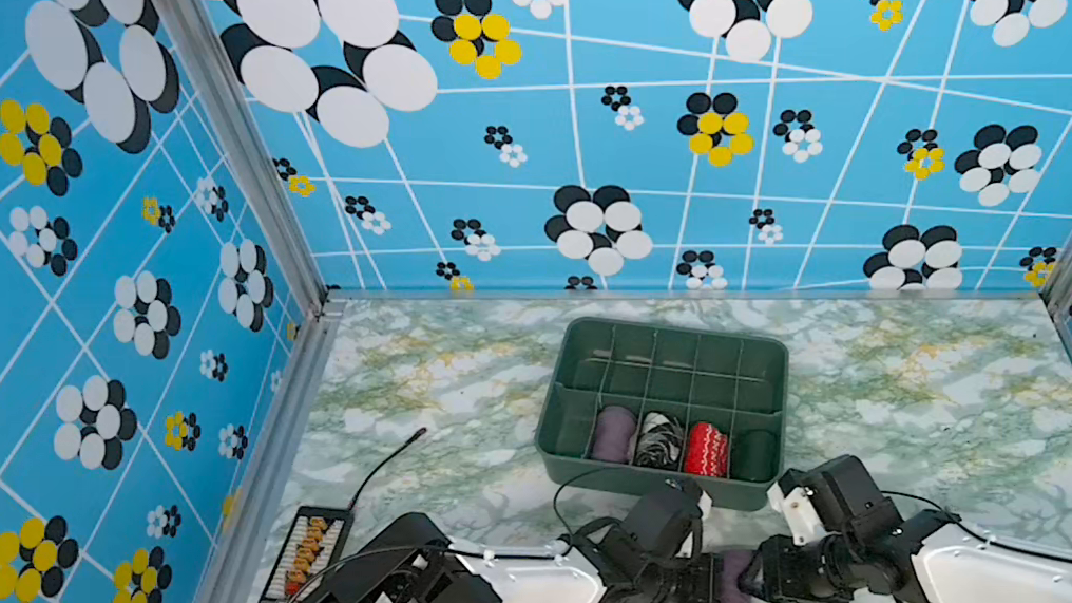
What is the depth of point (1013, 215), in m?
1.15
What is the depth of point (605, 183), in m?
1.12
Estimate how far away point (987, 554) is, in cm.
59.8
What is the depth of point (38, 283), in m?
0.71
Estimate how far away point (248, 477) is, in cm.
107.5
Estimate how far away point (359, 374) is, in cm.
113.3
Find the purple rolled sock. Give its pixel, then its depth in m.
(615, 424), 0.998 m
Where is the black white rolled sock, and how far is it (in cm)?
(659, 438), 97.8 cm
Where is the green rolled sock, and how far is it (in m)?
(752, 444), 0.987 m
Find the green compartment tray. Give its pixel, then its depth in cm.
(701, 407), 100.8 cm
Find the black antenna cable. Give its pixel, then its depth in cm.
(419, 433), 106.2 cm
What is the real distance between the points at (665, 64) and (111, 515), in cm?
80.5
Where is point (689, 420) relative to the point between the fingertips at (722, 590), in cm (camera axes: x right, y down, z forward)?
-3.2, -19.2, 8.9
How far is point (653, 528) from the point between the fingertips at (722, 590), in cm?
22.7
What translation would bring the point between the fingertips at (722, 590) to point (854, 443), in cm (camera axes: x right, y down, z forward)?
19.5, -15.8, 14.5
